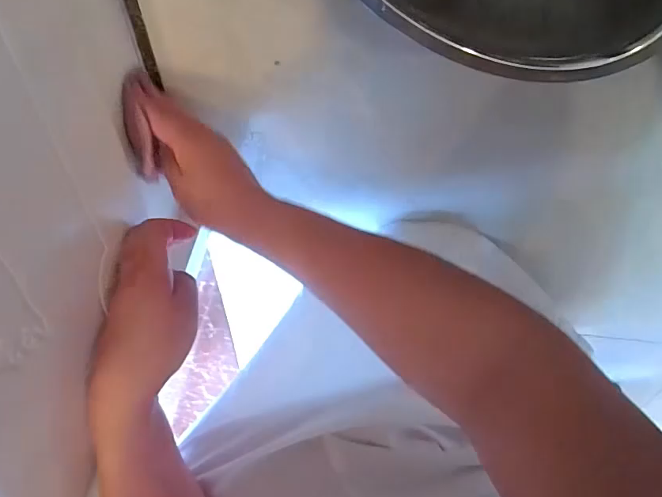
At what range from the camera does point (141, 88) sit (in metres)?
0.36

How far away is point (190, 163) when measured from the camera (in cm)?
34.8

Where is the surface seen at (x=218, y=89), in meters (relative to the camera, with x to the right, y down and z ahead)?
(-0.091, -0.137, 0.397)

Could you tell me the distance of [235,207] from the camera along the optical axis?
1.140 feet

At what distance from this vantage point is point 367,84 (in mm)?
395

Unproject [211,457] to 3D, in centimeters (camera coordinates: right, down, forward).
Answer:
(-9.2, 17.6, 37.6)

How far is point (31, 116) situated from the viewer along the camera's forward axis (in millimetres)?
216

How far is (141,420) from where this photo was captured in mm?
285

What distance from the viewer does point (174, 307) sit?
0.982 feet

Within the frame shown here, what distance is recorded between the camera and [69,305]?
0.27 metres

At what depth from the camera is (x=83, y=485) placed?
0.958 feet
